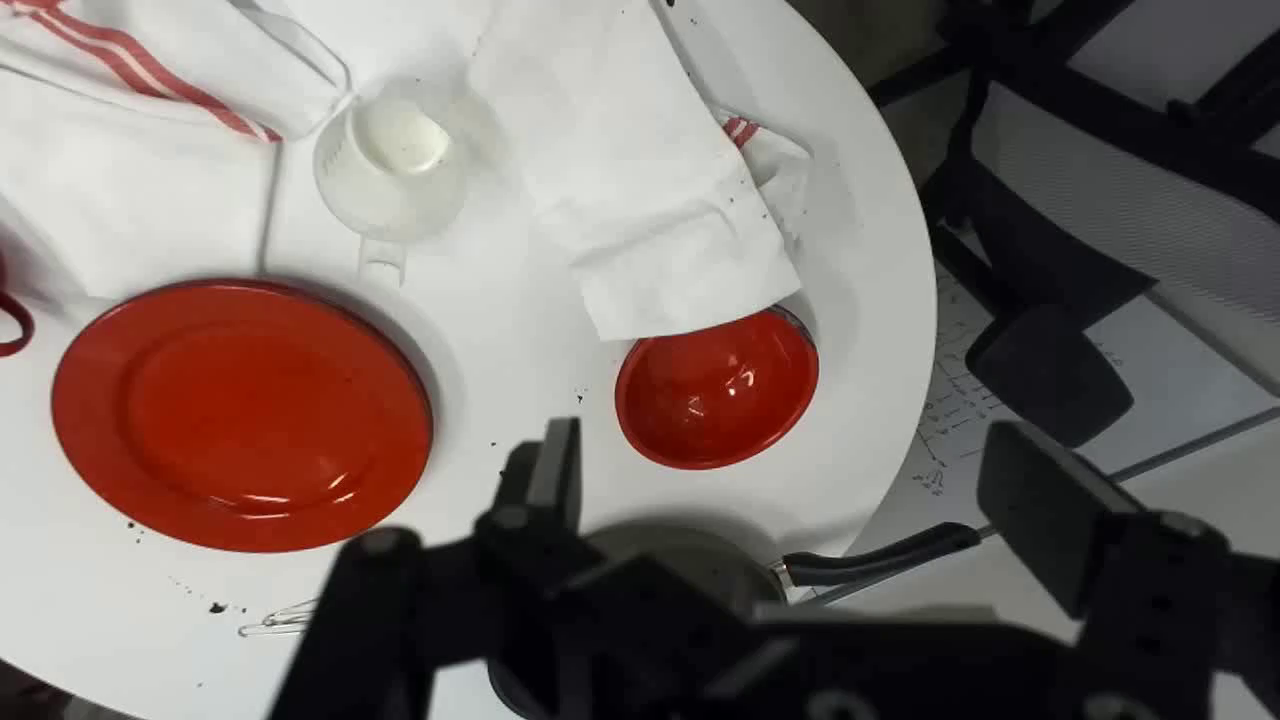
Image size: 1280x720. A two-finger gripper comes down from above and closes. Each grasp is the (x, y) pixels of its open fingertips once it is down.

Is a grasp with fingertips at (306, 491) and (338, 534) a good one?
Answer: Yes

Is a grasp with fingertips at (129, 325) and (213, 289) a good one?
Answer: No

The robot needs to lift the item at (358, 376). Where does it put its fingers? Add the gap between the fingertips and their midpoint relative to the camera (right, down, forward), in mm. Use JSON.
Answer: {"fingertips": [[305, 476], [352, 538]], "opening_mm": 82, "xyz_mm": [-263, 126, 624]}

